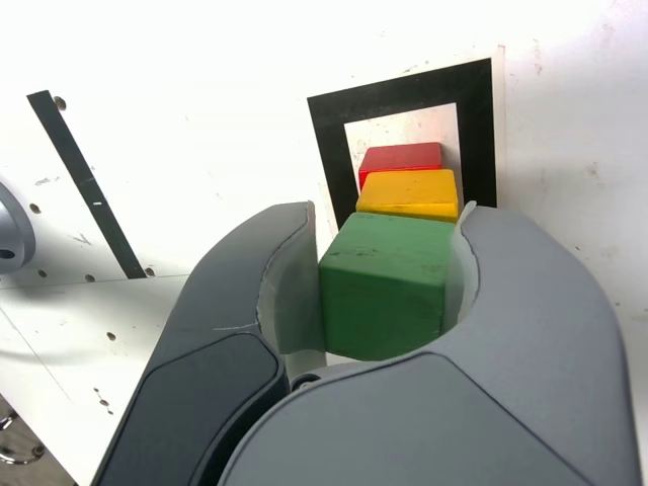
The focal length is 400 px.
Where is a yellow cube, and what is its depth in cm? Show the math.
Position in the image: (423, 194)
Endpoints: (364, 185), (456, 196)
Span in the image = √((456 − 364)² + (196 − 185)²) = 93 px
Real span ≈ 4.1 cm
Depth = focal length × real span / span in the image = 400 × 4.1 / 93 = 17.6 cm
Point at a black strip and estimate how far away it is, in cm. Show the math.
Position in the image: (42, 101)
Endpoints: (37, 93), (137, 278)
Span in the image = √((137 − 37)² + (278 − 93)²) = 210 px
Real span ≈ 14.9 cm
Depth = focal length × real span / span in the image = 400 × 14.9 / 210 = 28.4 cm
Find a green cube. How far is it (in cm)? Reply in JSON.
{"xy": [383, 267], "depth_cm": 12.2}
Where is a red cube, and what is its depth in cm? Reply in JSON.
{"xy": [417, 156], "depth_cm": 20.3}
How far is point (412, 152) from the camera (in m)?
0.21
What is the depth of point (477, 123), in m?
0.21
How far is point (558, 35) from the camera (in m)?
0.18
